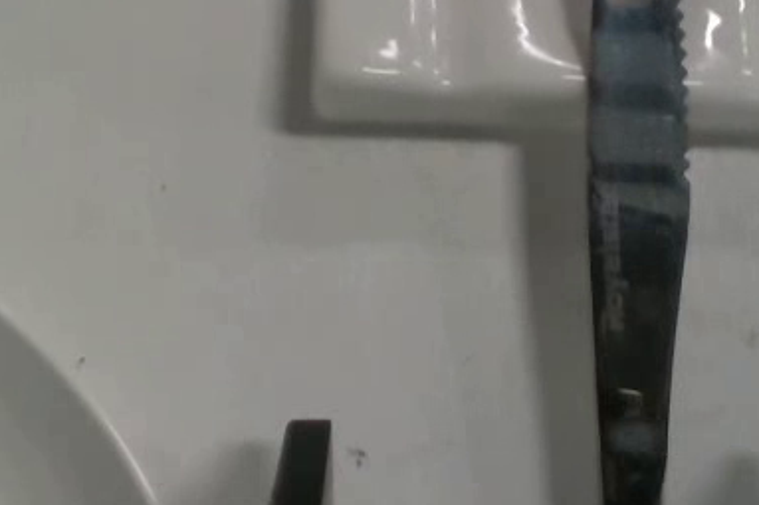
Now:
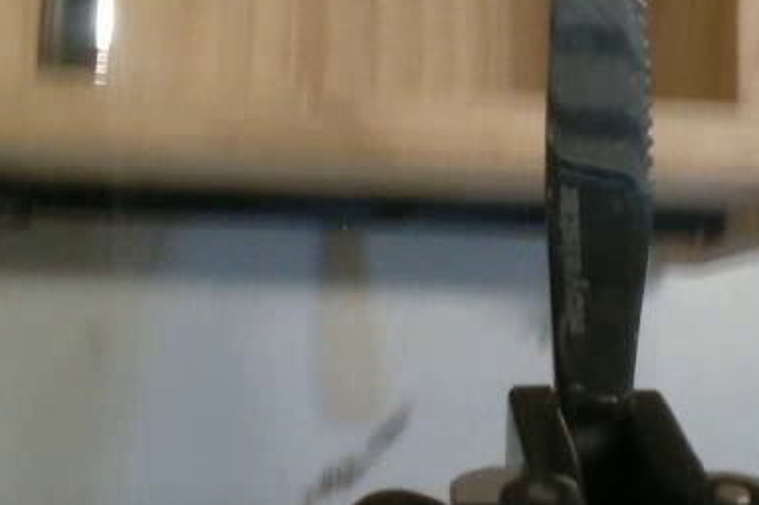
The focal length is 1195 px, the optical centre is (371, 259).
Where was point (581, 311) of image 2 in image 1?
moved
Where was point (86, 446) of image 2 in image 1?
out of view
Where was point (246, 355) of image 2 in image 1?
out of view
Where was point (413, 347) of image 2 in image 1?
out of view
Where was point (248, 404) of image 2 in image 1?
out of view
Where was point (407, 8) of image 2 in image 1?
out of view
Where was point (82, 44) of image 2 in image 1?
out of view
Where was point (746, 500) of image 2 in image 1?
on the gripper
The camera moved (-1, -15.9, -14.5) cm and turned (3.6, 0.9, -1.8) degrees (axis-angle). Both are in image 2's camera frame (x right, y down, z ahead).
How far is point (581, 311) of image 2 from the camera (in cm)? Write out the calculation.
Same point in image 1: it moved, so can't triangulate
Depth by eye ≈ 17.7 cm
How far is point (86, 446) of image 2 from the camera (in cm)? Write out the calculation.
Same point in image 1: out of view, so can't triangulate
Depth by eye ≈ 36.6 cm
